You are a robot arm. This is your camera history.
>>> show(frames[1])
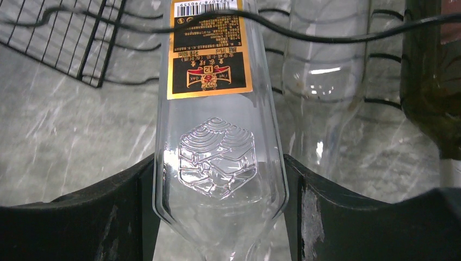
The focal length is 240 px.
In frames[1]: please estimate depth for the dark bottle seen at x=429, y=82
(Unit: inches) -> 5.5 in
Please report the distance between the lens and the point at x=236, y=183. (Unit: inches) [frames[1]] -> 4.3 in
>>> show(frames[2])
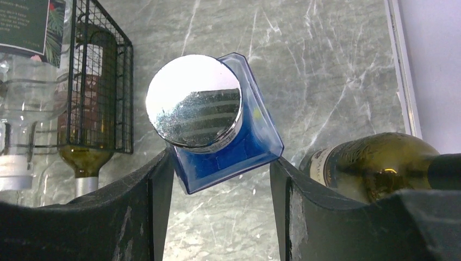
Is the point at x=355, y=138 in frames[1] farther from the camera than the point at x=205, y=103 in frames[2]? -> yes
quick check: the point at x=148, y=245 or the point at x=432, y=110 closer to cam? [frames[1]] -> the point at x=148, y=245
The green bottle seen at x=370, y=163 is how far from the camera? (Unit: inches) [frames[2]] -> 7.6 in
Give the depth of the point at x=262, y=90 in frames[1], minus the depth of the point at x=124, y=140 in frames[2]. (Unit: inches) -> -9.3 in
